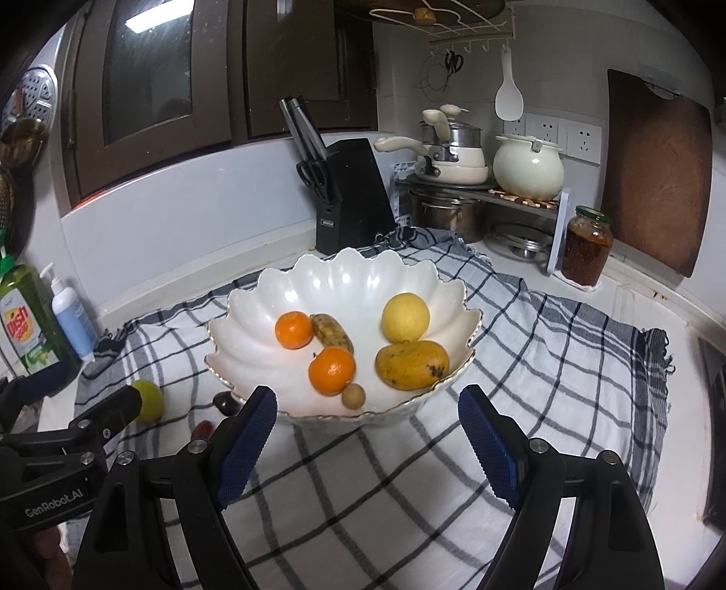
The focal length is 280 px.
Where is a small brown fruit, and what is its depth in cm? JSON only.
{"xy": [353, 395], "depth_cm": 23.9}
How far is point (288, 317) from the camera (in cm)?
31.3
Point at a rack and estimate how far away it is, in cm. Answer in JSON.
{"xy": [522, 202], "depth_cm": 44.1}
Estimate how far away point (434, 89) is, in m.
0.533
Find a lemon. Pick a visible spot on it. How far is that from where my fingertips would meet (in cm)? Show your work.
Where the fingertips would meet: pixel (369, 389), depth ≈ 12.9 cm
Lemon: pixel (404, 317), depth ≈ 29.3 cm
Ahead = object depth - fingertip depth = 29.3 - 12.9 = 16.4 cm
Right of the fingertips ≈ 3.9 cm
Down from the fingertips ≈ -3.1 cm
Total distance = √(ahead² + right² + down²) = √(16.4² + 3.9² + (-3.1)²) = 17.1 cm
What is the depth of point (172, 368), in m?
0.304
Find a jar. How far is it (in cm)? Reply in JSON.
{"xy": [585, 245], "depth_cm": 39.0}
